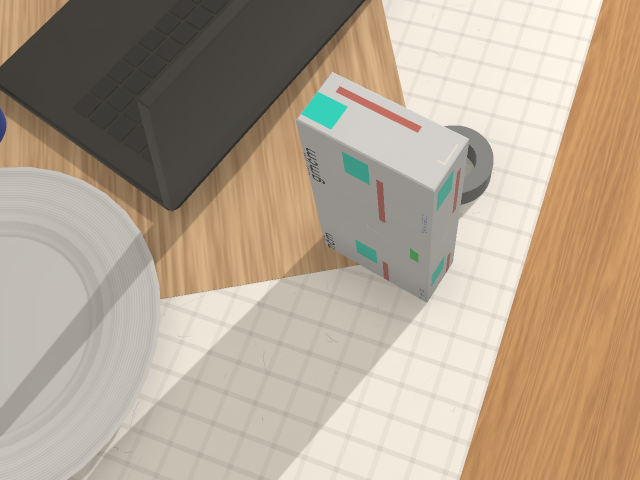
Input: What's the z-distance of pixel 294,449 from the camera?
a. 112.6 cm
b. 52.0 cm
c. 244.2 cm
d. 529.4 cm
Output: b
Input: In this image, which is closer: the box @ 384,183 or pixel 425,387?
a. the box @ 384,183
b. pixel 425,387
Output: a
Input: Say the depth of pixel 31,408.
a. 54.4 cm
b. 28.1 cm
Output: a
